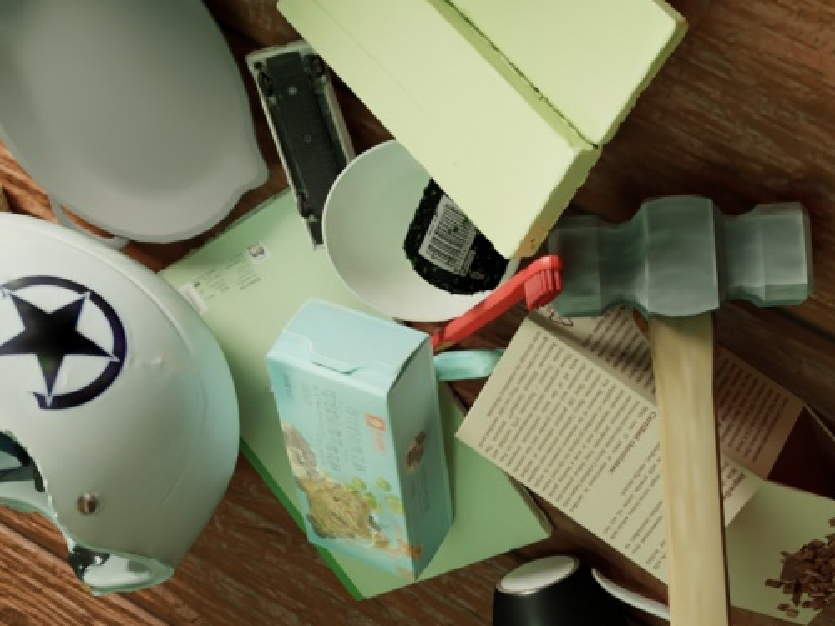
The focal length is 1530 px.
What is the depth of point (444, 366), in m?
0.859
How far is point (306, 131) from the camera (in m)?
0.784
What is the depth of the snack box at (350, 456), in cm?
85.4
